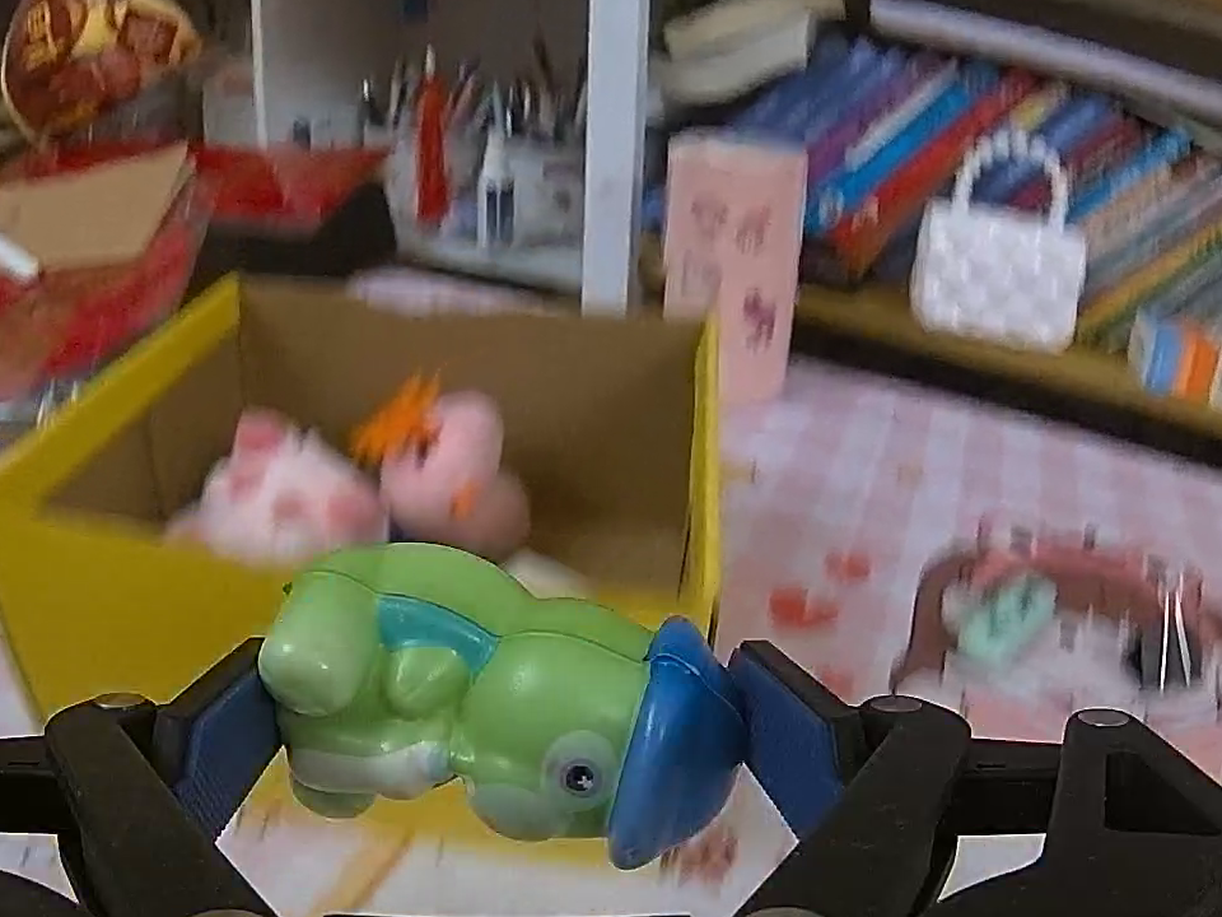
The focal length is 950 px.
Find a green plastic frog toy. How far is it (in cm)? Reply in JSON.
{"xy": [413, 666], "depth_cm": 12.4}
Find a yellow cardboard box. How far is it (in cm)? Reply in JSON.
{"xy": [603, 403], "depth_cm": 43.9}
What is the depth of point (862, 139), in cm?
66.0
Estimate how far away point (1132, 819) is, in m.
0.071
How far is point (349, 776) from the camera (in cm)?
12.3
